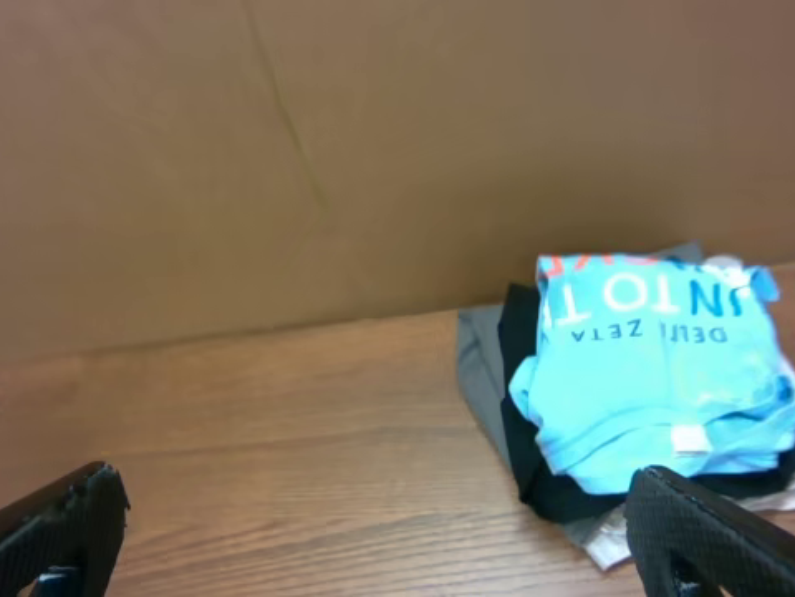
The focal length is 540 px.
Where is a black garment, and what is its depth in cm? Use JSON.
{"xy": [550, 491], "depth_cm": 46.1}
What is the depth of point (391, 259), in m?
0.651
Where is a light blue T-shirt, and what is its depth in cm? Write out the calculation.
Pixel: (656, 364)
Opposite edges: (515, 373), (785, 373)
Size in the image = 785 - 515 = 270 px
Physical size ~ 21.3 cm
Distance from the camera = focal length * physical size / size in the image = 540 * 21.3 / 270 = 42.6 cm
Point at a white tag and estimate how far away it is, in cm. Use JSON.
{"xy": [689, 440], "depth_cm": 41.4}
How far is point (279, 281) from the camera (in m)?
0.682
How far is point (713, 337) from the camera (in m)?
0.472
